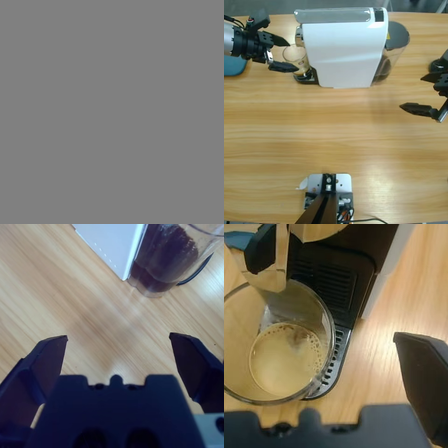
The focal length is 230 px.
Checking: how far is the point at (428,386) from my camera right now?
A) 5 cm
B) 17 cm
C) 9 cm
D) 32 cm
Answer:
C) 9 cm
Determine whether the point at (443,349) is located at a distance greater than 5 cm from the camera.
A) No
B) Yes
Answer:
B) Yes
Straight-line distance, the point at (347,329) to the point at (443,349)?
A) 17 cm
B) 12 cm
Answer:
B) 12 cm
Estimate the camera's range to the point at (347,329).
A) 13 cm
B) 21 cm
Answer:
B) 21 cm
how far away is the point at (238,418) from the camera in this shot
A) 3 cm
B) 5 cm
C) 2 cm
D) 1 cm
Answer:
B) 5 cm
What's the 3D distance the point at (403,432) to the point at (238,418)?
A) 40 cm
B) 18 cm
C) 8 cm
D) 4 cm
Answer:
D) 4 cm
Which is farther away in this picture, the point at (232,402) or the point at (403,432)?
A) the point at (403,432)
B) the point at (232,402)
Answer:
B) the point at (232,402)
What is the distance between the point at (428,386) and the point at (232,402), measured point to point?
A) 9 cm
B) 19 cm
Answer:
B) 19 cm
